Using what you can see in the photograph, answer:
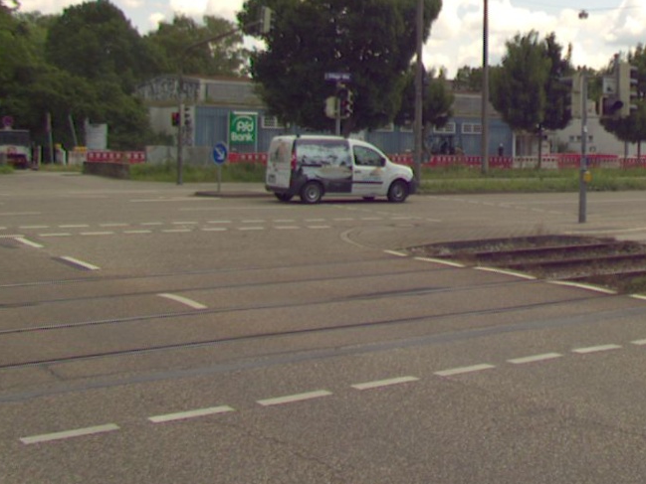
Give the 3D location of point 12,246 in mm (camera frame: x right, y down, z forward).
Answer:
(-4304, 33, 15044)

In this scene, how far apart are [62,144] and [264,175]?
45.2 metres

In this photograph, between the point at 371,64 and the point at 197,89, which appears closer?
the point at 371,64

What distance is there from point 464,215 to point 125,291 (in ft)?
43.2

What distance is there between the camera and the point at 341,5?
150 feet

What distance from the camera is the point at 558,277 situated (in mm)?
11878

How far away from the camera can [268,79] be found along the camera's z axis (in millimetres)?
46855

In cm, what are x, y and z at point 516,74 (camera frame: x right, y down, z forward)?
(1059, -891, 5327)

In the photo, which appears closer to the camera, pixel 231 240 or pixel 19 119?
pixel 231 240

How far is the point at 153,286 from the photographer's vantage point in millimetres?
11104

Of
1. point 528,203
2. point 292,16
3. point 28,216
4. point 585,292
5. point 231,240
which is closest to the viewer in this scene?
point 585,292

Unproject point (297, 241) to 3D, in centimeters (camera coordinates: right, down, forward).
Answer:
(-37, -3, 1608)

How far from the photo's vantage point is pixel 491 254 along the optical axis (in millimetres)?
15647

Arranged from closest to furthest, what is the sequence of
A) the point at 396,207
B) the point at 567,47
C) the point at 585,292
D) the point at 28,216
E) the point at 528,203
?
the point at 585,292 → the point at 28,216 → the point at 396,207 → the point at 528,203 → the point at 567,47

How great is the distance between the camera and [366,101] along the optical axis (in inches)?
1835

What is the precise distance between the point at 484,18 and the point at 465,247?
38.9 meters

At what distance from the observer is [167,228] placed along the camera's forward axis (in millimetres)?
18280

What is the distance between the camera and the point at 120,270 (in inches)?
504

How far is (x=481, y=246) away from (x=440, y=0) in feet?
109

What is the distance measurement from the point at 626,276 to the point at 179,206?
14.0 meters

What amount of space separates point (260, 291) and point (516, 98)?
4416 centimetres

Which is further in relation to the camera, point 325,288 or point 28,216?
point 28,216

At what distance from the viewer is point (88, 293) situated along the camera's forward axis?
10790mm
